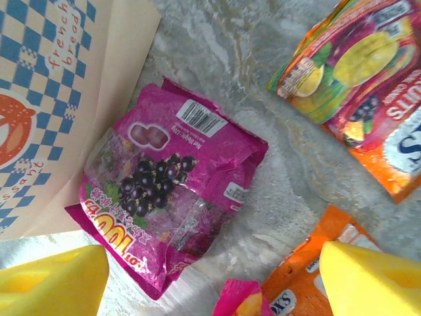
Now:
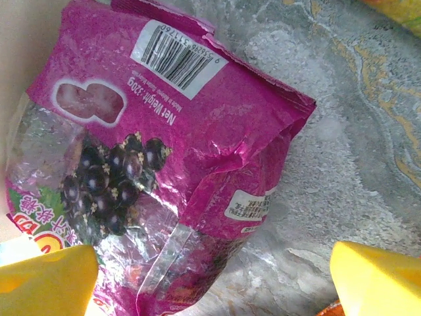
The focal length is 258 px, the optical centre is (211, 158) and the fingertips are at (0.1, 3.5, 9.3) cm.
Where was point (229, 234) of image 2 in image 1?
[224, 206]
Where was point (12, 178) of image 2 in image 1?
[89, 177]
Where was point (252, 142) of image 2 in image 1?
[240, 157]
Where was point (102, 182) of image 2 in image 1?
[151, 180]
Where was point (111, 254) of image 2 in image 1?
[154, 220]
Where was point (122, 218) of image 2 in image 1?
[163, 199]
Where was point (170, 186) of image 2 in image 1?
[196, 179]
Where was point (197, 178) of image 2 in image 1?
[211, 174]
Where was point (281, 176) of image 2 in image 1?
[251, 187]
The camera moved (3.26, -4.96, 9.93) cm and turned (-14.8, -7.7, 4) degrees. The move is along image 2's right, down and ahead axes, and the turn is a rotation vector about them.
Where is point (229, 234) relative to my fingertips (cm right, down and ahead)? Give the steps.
Same point in image 1: (224, 206)
Lens distortion: small
Corrected for the turn = (224, 206) rotated by (14.8, 7.7, -4) degrees = (260, 137)
Disparity in y = 137 − 234 = -97 px
Pixels from centre = 137 − 158 = -21 px
Depth = (focal length × move down − pixels from centre × move ahead) / disparity = (258 × (-4.96) − (-21) × 9.93) / (-97) = (-1279.68 − (-208.53)) / (-97) = -1071.15 / (-97) = 11.0 cm
Right of the camera = (x − centre x) × depth / focal length = (229 − 211) × 11.0 / 258 = 0.8 cm
Down from the camera = (y − centre y) × depth / focal length = (234 − 158) × 11.0 / 258 = 3.2 cm
From the fingertips = (right, down, depth) − fingertips = (0.8, 3.2, 11.0) − (0.1, 3.5, 9.3) = (0.7, -0.3, 1.7) cm
If I closed now, would that point be between the fingertips? no
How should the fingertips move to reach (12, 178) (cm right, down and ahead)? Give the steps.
Same point in image 1: (89, 177)
Lens distortion: small
Corrected for the turn = (89, 177) rotated by (14.8, 7.7, -4) degrees = (127, 118)
Disparity in x = 127 − 12 = 115 px
Pixels from centre = 127 − 211 = -84 px
Depth = (focal length × move right − pixels from centre × move ahead) / disparity = (258 × 3.26 − (-84) × 9.93) / 115 = (841.08 − (-834.12)) / 115 = 1675.2 / 115 = 14.6 cm
Right of the camera ≈ -11.4 cm
Down from the camera ≈ 1.2 cm
From the fingertips = (right, down, depth) − fingertips = (-11.4, 1.2, 14.6) − (0.1, 3.5, 9.3) = (-11.5, -2.3, 5.3) cm
If I closed now, would that point be between the fingertips? no
